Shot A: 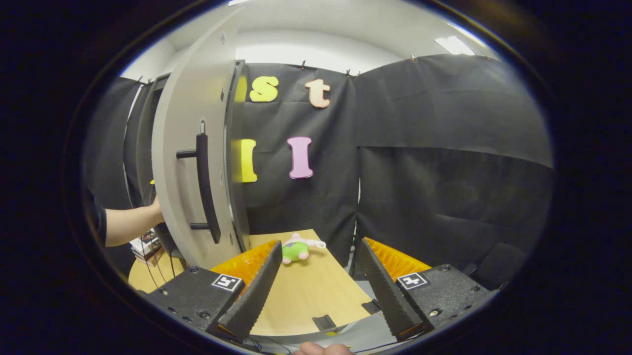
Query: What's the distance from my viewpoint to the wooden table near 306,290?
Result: 16.8 inches
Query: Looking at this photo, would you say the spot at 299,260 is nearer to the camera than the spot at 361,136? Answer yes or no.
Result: yes
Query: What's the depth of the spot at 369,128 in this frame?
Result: 40.6 inches
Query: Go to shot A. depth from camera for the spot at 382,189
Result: 38.1 inches
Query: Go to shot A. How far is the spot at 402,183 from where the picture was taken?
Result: 32.9 inches
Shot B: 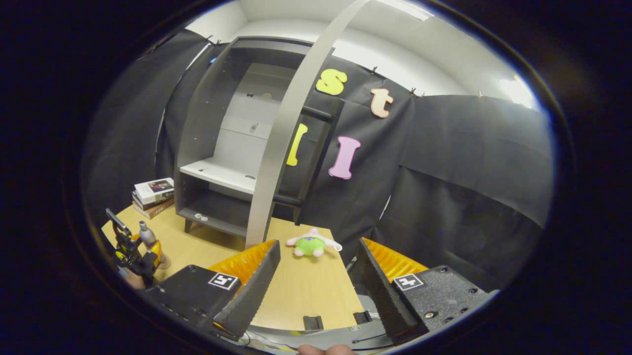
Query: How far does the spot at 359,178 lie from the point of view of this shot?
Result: 42.9 inches
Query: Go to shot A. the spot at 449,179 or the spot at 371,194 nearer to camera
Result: the spot at 449,179
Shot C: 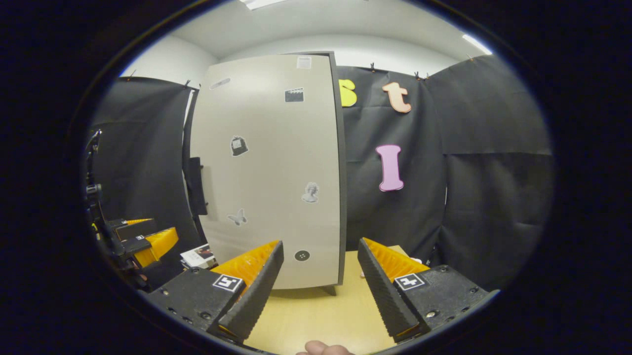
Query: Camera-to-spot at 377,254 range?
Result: 4.5 inches
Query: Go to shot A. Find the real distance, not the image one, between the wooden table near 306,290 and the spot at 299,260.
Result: 7.8 inches
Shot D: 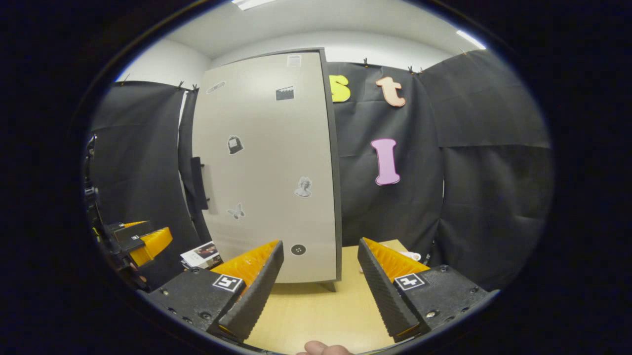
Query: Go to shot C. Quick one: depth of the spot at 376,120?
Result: 36.0 inches
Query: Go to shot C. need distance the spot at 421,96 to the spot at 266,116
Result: 48.8 inches
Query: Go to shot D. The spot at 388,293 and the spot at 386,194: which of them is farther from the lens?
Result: the spot at 386,194
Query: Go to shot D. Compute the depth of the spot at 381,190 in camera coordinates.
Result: 36.5 inches
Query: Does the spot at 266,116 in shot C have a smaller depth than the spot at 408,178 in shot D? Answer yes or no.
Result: yes
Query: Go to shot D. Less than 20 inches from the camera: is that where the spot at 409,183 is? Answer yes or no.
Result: no
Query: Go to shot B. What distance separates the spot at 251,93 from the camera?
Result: 25.3 inches
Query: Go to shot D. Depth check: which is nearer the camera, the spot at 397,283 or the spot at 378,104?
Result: the spot at 397,283
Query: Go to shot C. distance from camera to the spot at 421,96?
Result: 33.6 inches
